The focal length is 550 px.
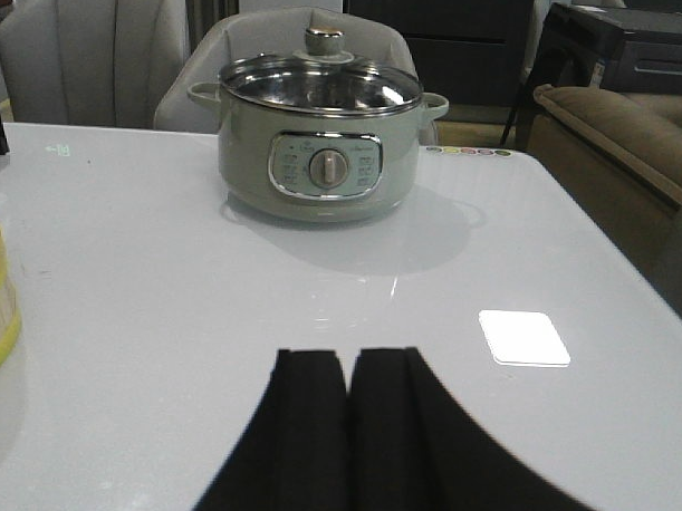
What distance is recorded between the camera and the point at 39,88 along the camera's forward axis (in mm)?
1393

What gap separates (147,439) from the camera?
1.214 feet

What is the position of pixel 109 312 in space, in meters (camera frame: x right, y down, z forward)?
(-0.198, 0.049, 0.475)

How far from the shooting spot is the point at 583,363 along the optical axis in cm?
46.7

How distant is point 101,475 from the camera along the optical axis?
0.344 meters

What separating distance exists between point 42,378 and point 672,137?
125.8 centimetres

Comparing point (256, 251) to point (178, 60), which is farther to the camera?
point (178, 60)

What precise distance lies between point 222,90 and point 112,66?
40.24 inches

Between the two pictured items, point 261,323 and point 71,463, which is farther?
point 261,323

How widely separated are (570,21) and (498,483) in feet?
7.182

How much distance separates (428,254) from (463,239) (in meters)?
0.062

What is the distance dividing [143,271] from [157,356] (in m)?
0.124

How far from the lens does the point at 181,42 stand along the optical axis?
130.8 cm

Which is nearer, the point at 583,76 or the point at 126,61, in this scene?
the point at 126,61

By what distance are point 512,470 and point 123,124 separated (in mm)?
1573

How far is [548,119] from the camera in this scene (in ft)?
5.217

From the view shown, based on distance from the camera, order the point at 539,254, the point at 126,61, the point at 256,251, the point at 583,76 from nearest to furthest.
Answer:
the point at 256,251, the point at 539,254, the point at 126,61, the point at 583,76

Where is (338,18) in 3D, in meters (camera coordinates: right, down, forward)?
(-0.004, -0.421, 0.970)

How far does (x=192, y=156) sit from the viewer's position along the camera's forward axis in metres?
0.775

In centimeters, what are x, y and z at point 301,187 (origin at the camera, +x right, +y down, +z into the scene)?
(-4.1, -7.0, 57.0)

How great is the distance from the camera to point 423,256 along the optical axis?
0.593 metres

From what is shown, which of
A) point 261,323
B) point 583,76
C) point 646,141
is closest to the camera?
point 261,323

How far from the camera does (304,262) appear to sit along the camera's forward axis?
1.846ft
